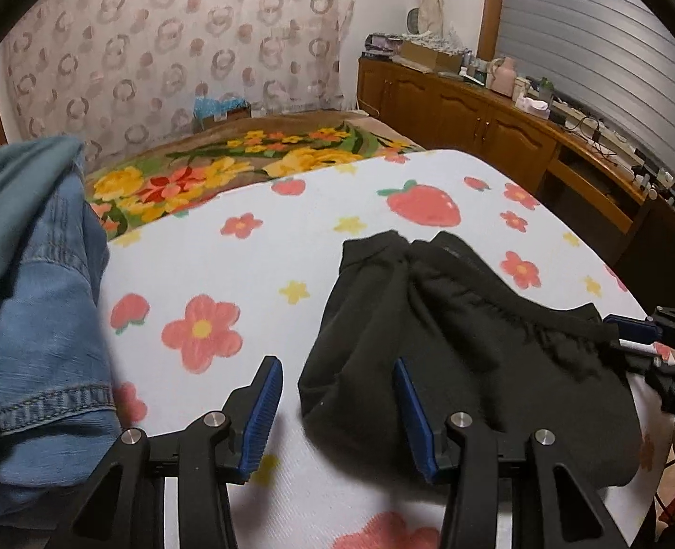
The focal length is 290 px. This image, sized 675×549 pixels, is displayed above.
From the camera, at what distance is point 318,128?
3.596 feet

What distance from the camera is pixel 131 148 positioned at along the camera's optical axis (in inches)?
52.35

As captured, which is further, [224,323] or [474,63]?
[474,63]

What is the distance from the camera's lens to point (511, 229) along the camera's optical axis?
0.258 m

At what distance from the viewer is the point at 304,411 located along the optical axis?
0.127 metres

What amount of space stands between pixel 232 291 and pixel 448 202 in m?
0.220

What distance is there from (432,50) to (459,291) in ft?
5.704

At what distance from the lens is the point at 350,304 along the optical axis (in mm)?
143

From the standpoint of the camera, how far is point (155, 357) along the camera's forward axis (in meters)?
0.148

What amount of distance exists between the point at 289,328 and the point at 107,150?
74.35 inches

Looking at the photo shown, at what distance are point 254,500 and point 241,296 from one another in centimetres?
12.4

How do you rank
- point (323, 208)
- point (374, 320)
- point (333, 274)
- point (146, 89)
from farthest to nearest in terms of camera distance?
point (146, 89)
point (323, 208)
point (333, 274)
point (374, 320)

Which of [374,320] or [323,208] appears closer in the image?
[374,320]

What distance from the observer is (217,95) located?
4.692ft

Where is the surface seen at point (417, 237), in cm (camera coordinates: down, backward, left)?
(-3.1, -23.4, -6.5)

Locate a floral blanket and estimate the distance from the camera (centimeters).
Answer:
(212,174), 80.6 centimeters

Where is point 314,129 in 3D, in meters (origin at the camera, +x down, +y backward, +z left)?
(-0.590, -1.085, 0.092)

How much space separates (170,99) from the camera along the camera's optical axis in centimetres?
128.7

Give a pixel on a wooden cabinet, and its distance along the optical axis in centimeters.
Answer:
[510, 121], 103.1 centimeters
